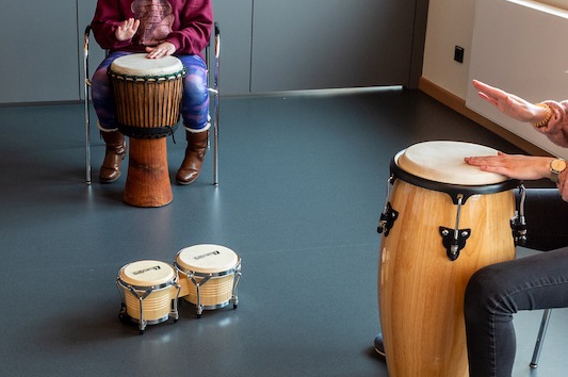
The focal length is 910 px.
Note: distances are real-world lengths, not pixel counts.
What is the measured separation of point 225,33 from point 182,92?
54.7 inches

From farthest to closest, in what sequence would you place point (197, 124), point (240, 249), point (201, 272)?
point (197, 124), point (240, 249), point (201, 272)

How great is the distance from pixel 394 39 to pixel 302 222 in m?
2.14

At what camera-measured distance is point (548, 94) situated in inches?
159

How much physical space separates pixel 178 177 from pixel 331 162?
28.4 inches

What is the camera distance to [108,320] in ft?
8.78

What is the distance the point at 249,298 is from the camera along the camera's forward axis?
9.32ft

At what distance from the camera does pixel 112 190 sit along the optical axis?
146 inches

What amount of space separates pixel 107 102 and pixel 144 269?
1.24 m

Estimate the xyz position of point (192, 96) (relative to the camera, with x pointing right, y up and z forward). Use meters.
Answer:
(-0.37, 0.37, 3.68)

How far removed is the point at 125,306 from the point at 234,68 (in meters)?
2.58

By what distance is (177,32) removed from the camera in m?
3.74

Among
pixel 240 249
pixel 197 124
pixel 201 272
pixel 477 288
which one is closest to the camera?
pixel 477 288

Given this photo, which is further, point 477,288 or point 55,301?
point 55,301

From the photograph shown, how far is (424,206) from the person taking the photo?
2051 mm

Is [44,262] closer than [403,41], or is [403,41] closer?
[44,262]

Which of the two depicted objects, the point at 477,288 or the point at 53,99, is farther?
the point at 53,99

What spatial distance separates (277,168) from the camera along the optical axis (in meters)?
4.02

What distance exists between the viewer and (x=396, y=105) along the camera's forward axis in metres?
5.07

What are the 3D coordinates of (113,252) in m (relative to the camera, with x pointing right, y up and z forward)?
(-0.59, -0.22, 3.12)

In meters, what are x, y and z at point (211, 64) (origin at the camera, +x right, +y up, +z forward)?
(-0.40, 0.68, 4.93)

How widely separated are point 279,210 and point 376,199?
0.40m

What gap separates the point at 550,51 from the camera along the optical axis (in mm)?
4000
